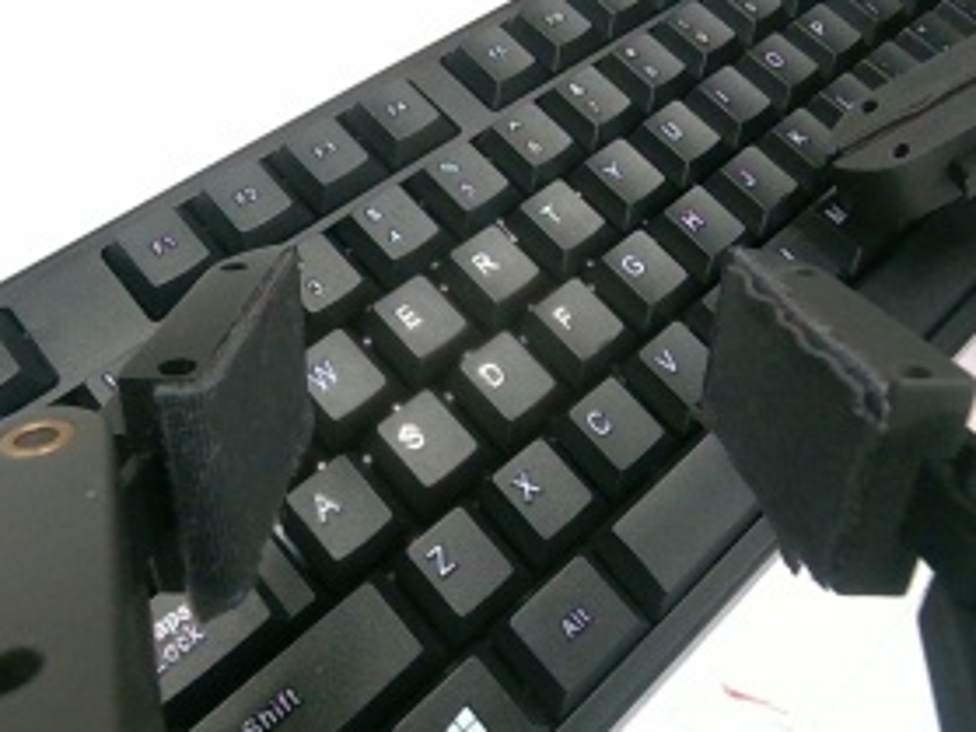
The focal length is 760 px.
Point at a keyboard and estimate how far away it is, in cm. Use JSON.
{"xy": [512, 197], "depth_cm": 15.9}
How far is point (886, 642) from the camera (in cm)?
14.2
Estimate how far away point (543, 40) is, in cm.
17.7
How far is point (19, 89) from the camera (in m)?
0.177
